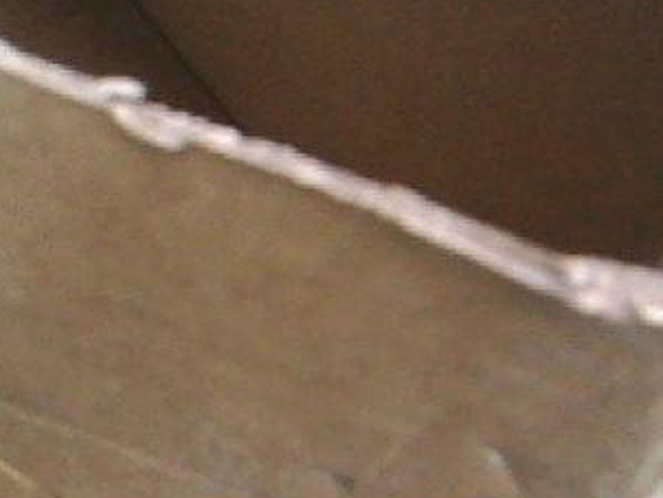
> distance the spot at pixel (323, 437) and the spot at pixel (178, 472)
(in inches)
0.8 inches
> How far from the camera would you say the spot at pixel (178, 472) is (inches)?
4.4 inches
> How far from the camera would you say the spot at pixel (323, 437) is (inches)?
4.1 inches
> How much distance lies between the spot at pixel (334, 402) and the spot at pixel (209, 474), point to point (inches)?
0.8 inches
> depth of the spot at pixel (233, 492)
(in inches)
4.4 inches
